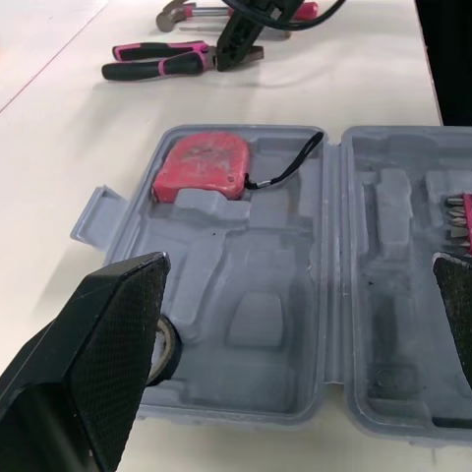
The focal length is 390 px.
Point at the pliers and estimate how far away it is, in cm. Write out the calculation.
Location: (192, 58)
Endpoints: (107, 64), (215, 54)
Span in the image = √((215 − 107)² + (64 − 54)²) = 108 px
True span ≈ 10.4 cm
Distance = focal length × true span / span in the image = 390 × 10.4 / 108 = 37.6 cm
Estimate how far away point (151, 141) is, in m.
0.318
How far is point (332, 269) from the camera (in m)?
0.201
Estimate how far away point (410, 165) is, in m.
0.260
